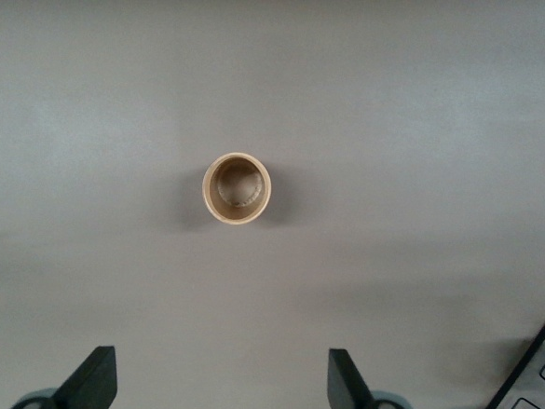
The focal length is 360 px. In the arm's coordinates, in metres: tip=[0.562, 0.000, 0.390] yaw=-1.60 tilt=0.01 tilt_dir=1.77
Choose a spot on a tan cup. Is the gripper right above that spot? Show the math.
Tan cup: at (238, 184)
Where the gripper would land: (242, 233)
Gap right in the image ≈ -0.006 m
Gap up in the image ≈ 0.075 m
Image right, in the arm's axes = (cos(yaw), sin(yaw)) = (cos(-1.60), sin(-1.60)) = (-0.029, -1.000)
Image up, in the arm's axes = (-sin(yaw), cos(yaw)) = (1.000, -0.029)
Move = gap right × image right + gap up × image up = -0.006 × (-0.029, -1.000) + 0.075 × (1.000, -0.029) = (0.075, 0.004) m
Target = tip + move = (0.562, 0.000) + (0.075, 0.004) = (0.637, 0.004) m
Length of the move = √(0.075² + 0.004²) = 0.075 m
Lined up (within 0.02 m)? 0.075 ≥ 0.02, so no
